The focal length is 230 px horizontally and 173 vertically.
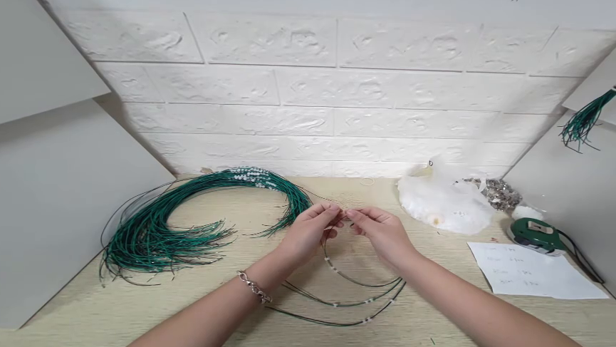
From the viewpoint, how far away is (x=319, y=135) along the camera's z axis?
1.502ft

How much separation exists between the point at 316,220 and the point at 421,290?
166mm

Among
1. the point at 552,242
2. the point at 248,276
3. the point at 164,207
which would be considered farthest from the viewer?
the point at 164,207

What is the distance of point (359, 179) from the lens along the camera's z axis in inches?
20.68

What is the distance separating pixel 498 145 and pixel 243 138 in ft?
1.715

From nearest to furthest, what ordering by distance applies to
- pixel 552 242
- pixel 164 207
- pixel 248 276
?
pixel 248 276
pixel 552 242
pixel 164 207

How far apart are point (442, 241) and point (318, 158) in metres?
0.322

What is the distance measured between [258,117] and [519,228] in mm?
526

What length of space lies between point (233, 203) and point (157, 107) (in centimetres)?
26.0

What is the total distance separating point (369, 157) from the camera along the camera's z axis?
1.603ft

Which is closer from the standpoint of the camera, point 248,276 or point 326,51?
point 248,276

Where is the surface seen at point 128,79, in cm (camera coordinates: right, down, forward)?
(-27.9, -19.4, 41.9)

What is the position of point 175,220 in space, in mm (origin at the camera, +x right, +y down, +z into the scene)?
(-230, 111, 427)

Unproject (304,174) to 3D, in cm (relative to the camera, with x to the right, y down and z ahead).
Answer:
(-0.7, 0.4, 54.3)

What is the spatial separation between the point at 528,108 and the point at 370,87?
11.36 inches

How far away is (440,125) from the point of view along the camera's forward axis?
41.4cm

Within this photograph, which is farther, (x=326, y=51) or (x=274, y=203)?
(x=274, y=203)

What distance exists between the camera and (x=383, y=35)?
1.057 ft

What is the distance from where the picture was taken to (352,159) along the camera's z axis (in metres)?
0.496

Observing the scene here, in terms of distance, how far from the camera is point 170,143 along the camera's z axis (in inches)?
20.26

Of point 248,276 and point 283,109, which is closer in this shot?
point 248,276

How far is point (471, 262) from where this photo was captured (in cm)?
30.6

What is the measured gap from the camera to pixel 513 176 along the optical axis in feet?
1.500
